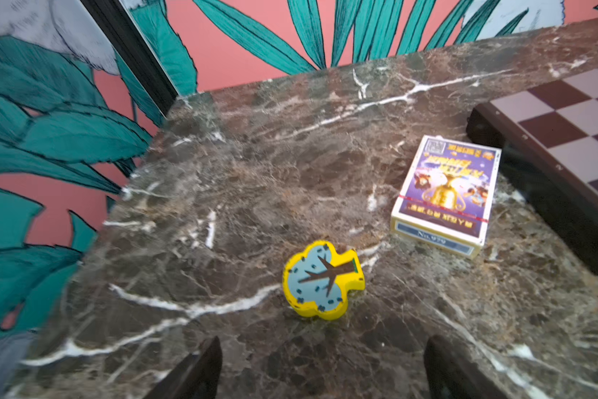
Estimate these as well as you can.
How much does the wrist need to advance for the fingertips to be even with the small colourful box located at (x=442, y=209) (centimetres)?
Roughly 9.1 cm.

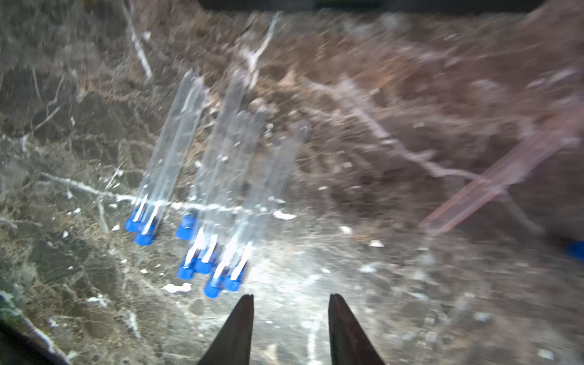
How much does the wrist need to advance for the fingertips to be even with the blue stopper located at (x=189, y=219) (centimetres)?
Roughly 10.7 cm.

